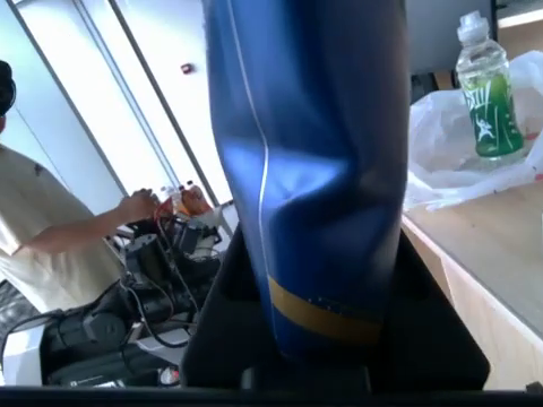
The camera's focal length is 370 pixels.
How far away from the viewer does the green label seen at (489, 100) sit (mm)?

619 mm

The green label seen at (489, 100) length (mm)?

131 mm

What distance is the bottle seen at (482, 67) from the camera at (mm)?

597 mm

